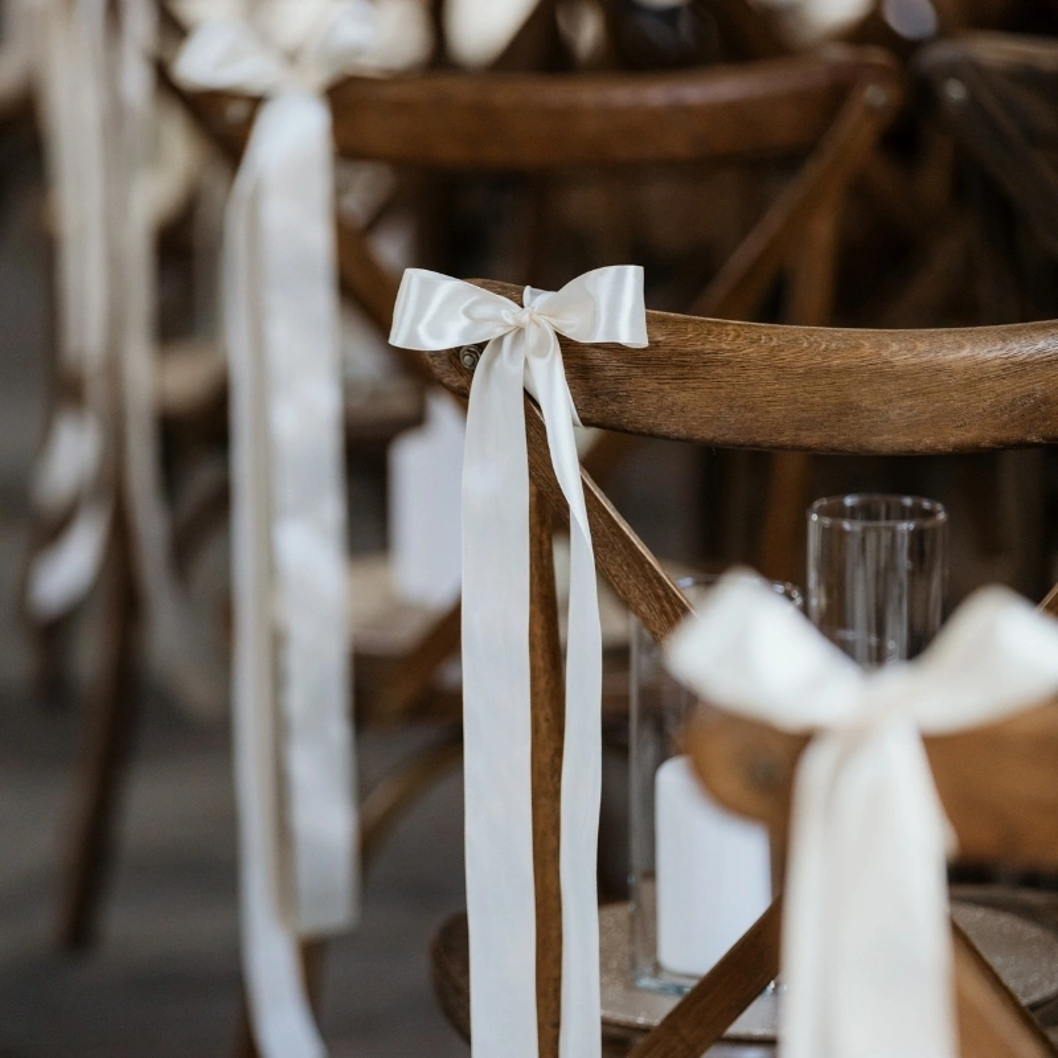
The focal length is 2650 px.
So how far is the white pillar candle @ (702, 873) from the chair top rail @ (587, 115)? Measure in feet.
1.9
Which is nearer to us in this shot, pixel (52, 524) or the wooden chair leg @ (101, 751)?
wooden chair leg @ (101, 751)
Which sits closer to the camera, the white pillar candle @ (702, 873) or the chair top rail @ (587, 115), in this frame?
white pillar candle
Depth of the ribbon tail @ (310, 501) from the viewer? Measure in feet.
5.2
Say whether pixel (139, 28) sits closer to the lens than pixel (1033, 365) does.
no
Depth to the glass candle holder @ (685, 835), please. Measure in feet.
4.0
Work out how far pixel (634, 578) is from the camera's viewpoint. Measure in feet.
3.6
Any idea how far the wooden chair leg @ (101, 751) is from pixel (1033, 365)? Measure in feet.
3.9
